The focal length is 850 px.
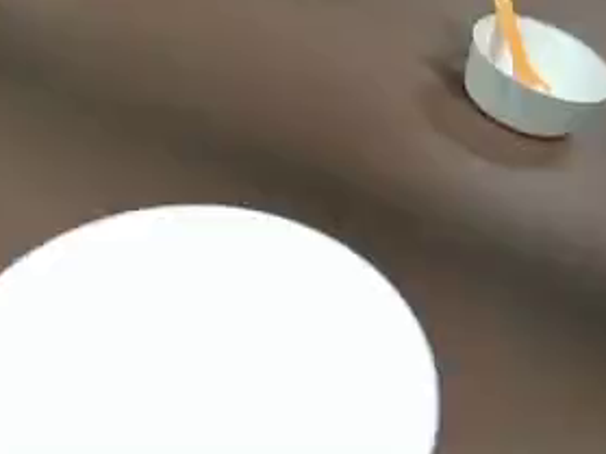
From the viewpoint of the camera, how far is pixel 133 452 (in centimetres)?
8.7

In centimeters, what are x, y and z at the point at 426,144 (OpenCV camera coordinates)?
(9.0, -6.0, 62.6)

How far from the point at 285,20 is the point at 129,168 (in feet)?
0.817

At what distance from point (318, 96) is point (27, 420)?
55.6 cm

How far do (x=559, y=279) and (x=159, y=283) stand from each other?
0.485 meters

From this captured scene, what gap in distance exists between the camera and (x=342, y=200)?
550mm

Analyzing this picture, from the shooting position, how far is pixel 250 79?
624 millimetres

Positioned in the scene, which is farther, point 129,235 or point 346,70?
point 346,70

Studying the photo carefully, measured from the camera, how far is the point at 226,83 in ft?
1.999

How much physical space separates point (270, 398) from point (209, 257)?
0.024 m

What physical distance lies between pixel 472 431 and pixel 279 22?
389 millimetres

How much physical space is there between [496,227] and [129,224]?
1.595 feet

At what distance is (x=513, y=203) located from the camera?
60.4 cm

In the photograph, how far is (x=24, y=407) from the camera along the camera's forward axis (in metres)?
0.090

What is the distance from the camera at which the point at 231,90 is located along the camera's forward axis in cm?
60.6

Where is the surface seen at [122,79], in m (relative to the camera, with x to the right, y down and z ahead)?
(-0.125, -0.102, 0.578)

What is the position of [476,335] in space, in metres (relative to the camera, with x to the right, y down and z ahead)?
(0.100, 0.063, 0.493)

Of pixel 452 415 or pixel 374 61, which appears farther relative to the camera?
pixel 374 61

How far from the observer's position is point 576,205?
624mm

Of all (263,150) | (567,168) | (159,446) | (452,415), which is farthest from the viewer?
(567,168)

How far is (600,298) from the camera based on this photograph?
55.3 cm

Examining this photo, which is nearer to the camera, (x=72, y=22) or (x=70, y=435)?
(x=70, y=435)

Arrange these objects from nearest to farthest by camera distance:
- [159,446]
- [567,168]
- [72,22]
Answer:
[159,446]
[72,22]
[567,168]
